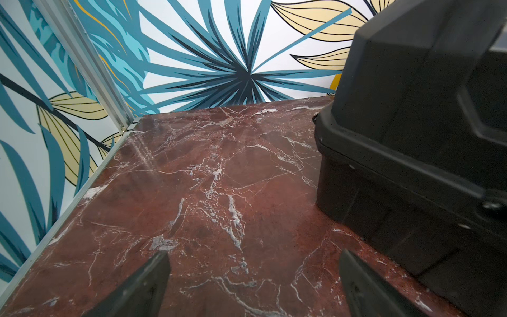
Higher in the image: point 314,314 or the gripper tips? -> the gripper tips
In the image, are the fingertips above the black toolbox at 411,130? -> no
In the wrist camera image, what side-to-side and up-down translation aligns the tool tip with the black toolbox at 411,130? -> right: 8.7cm and up: 5.7cm
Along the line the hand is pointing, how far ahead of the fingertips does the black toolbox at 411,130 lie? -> 3.1cm
